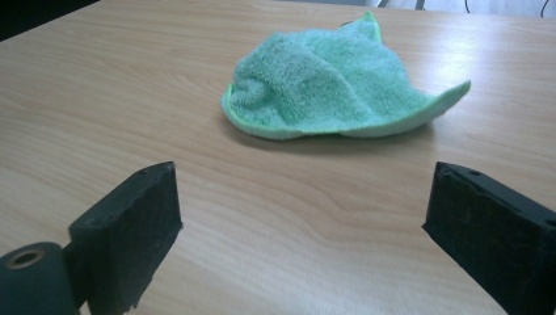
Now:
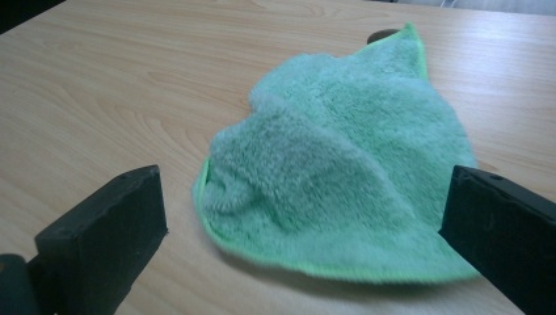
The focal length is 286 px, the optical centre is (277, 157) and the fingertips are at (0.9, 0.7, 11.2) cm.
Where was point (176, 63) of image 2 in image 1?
[193, 43]
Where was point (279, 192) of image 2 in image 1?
[284, 87]
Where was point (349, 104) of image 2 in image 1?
[327, 49]
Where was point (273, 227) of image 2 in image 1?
[279, 117]
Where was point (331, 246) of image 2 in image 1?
[317, 128]
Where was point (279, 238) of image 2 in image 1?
[283, 124]
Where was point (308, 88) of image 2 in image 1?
[299, 41]
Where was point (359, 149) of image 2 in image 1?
[334, 68]
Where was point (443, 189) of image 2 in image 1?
[388, 91]
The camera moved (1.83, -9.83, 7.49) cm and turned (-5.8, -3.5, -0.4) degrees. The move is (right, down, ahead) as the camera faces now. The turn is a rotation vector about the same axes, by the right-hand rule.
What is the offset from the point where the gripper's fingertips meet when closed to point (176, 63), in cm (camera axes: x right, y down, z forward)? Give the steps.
In image 1: (193, 43)
Lens distortion: small
Without the rotation = (193, 43) rotated by (5.8, 3.5, 0.4) degrees = (209, 10)
Parallax in y = 10 - 63 = -53 px
Pixels from centre = 10 - 157 = -147 px
Depth = (focal length × move down - pixels from centre × move ahead) / parallax = (286 × (-9.83) - (-147) × 7.49) / (-53) = (-2811.38 - (-1101.03)) / (-53) = -1710.35 / (-53) = 32.3 cm
Right of the camera = (x - centre x) × depth / focal length = (176 - 277) × 32.3 / 286 = -11.4 cm
Down from the camera = (y - centre y) × depth / focal length = (63 - 157) × 32.3 / 286 = -10.6 cm
From the fingertips = (right, down, depth) - fingertips = (-11.4, -10.6, 32.3) - (0.9, 0.7, 11.2) = (-12.3, -11.3, 21.1) cm
Would closing now pinch that exact spot? no
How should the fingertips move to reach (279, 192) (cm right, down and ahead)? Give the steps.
In image 1: (284, 87)
Lens distortion: small
Without the rotation = (284, 87) rotated by (5.8, 3.5, 0.4) degrees = (303, 55)
Parallax in y = 55 - 192 = -137 px
Pixels from centre = 55 - 157 = -102 px
Depth = (focal length × move down - pixels from centre × move ahead) / parallax = (286 × (-9.83) - (-102) × 7.49) / (-137) = (-2811.38 - (-763.98)) / (-137) = -2047.4 / (-137) = 14.9 cm
Right of the camera = (x - centre x) × depth / focal length = (279 - 277) × 14.9 / 286 = 0.1 cm
Down from the camera = (y - centre y) × depth / focal length = (192 - 157) × 14.9 / 286 = 1.8 cm
From the fingertips = (right, down, depth) - fingertips = (0.1, 1.8, 14.9) - (0.9, 0.7, 11.2) = (-0.8, 1.1, 3.7) cm
Would closing now pinch that exact spot? no
